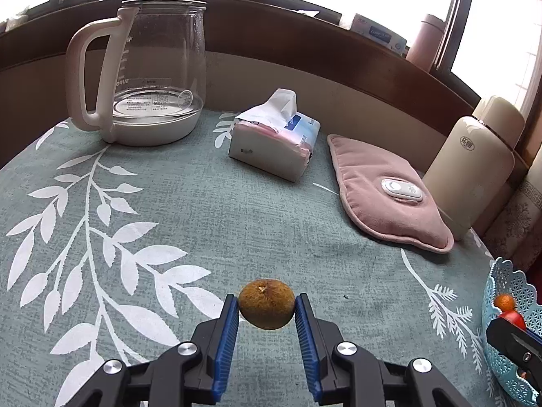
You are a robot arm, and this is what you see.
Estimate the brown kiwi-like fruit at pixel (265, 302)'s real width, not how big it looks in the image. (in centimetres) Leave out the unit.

2.6

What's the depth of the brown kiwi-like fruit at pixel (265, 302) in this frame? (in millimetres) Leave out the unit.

112

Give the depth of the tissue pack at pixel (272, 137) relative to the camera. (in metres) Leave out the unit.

0.264

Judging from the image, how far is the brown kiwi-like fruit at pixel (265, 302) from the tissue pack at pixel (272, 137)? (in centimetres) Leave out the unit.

20.7

